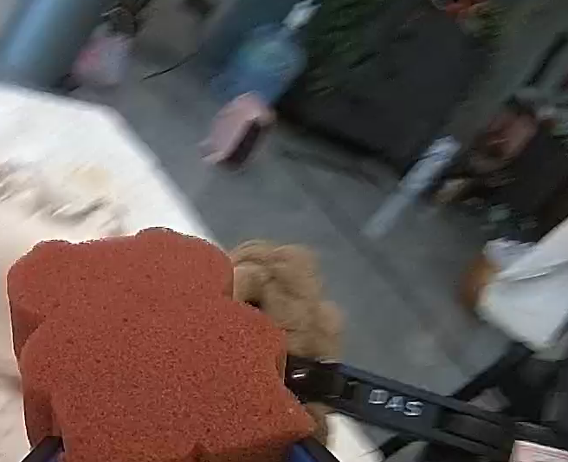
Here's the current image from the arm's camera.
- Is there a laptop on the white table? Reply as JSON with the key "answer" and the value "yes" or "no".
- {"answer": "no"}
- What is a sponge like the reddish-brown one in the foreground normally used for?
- It is normally used for wiping and scrubbing things clean.
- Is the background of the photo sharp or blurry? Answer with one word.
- Blurry
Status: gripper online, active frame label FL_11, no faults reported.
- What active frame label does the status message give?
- FL_11
- For this image, determine the depth of the spot at pixel x=203, y=42. Roughly is fine.
- Roughly 276 centimeters.
